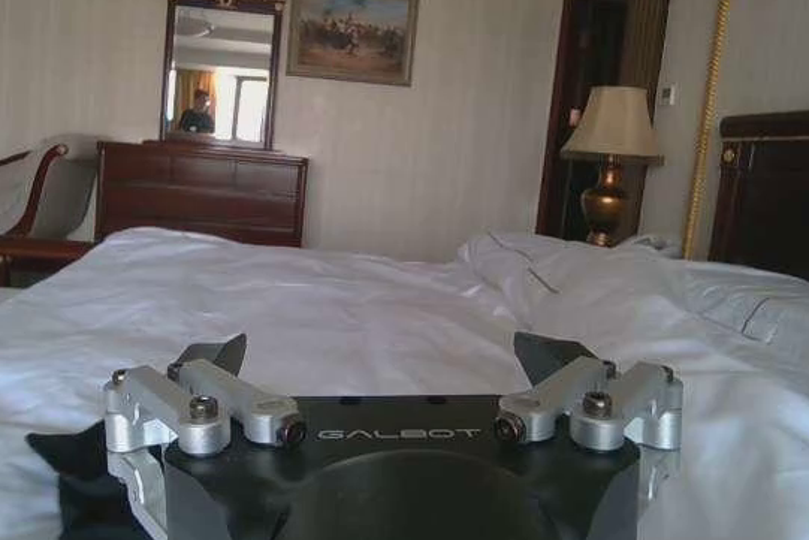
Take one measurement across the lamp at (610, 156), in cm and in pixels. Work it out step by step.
True span: about 57.2 cm
Edge pixels: (583, 212), (644, 90)
Span in the image = sqrt((644 - 583)^2 + (212 - 90)^2) = 136 px
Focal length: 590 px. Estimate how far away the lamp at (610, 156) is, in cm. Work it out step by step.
Depth = focal length * true span / span in the image = 590 * 57.2 / 136 = 248.1 cm
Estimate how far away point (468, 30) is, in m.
3.73
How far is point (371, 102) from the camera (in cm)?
373.1
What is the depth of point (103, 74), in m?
3.57
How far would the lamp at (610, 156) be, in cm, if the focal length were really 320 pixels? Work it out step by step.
Depth = focal length * true span / span in the image = 320 * 57.2 / 136 = 134.6 cm
